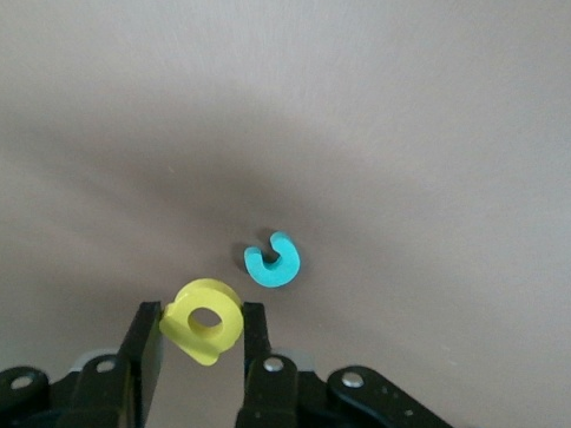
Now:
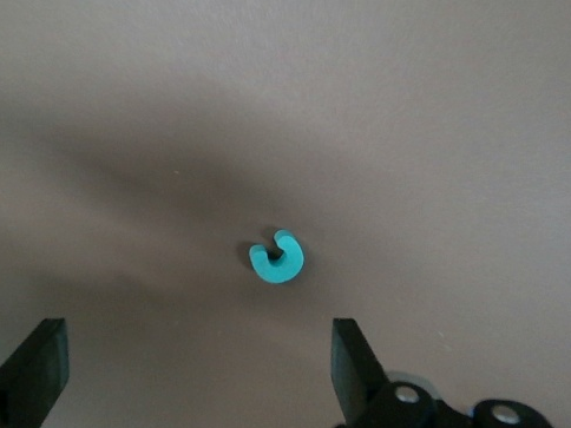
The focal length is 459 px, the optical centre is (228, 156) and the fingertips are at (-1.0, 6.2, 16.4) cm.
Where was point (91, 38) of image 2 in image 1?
[87, 32]
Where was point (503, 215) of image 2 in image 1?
[514, 223]
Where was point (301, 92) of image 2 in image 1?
[300, 89]
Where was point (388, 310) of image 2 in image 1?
[389, 321]
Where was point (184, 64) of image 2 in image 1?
[180, 59]
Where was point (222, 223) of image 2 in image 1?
[215, 222]
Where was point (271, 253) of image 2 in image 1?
[266, 255]
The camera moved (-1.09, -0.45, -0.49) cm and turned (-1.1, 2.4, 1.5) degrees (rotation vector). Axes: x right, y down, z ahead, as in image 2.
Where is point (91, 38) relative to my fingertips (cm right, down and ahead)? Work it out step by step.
Match in image 1: (87, 32)
Lens distortion: small
With the camera's turn undone = (87, 32) rotated by (1.1, -2.4, -1.5) degrees = (61, 25)
Disparity in x = 61 - 91 = -30 px
Pixels from centre = 61 - 228 = -167 px
Depth = (focal length * move right - pixels from centre * move ahead) / disparity = (459 * (-1.09) - (-167) * (-0.49)) / (-30) = (-500.31 - 81.83) / (-30) = -582.14 / (-30) = 19.4 cm
Right of the camera = (x - centre x) * depth / focal length = (91 - 228) * 19.4 / 459 = -5.8 cm
Down from the camera = (y - centre y) * depth / focal length = (38 - 156) * 19.4 / 459 = -5.0 cm
From the fingertips = (right, down, depth) - fingertips = (-5.8, -5.0, 19.4) - (-1.0, 6.2, 16.4) = (-4.8, -11.2, 3.0) cm
Between the fingers? no
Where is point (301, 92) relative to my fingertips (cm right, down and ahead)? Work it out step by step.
Match in image 1: (300, 89)
Lens distortion: small
With the camera's turn undone = (300, 89) rotated by (1.1, -2.4, -1.5) degrees = (279, 79)
Disparity in x = 279 - 301 = -22 px
Pixels from centre = 279 - 228 = 51 px
Depth = (focal length * move right - pixels from centre * move ahead) / disparity = (459 * (-1.09) - 51 * (-0.49)) / (-22) = (-500.31 - (-24.99)) / (-22) = -475.32 / (-22) = 21.6 cm
Right of the camera = (x - centre x) * depth / focal length = (301 - 228) * 21.6 / 459 = 3.4 cm
Down from the camera = (y - centre y) * depth / focal length = (92 - 156) * 21.6 / 459 = -3.0 cm
From the fingertips = (right, down, depth) - fingertips = (3.4, -3.0, 21.6) - (-1.0, 6.2, 16.4) = (4.4, -9.2, 5.2) cm
Between the fingers? no
